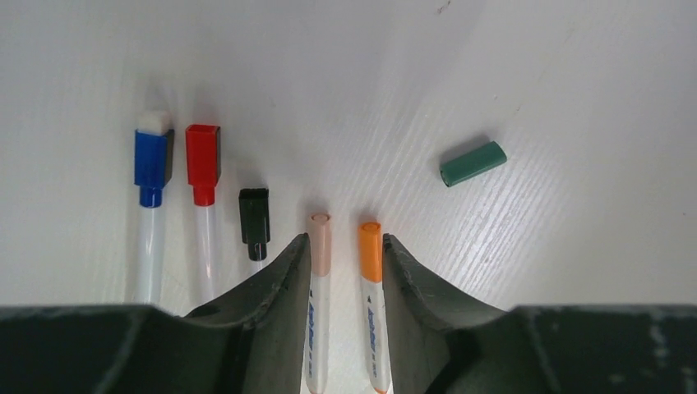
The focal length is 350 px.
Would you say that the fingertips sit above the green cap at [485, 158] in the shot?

No

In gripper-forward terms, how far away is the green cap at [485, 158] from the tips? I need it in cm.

4.3

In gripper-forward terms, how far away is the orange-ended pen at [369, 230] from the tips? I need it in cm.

2.0

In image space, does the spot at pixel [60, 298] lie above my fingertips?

No

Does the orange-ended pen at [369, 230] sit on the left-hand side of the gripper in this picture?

No

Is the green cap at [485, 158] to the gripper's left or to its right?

right

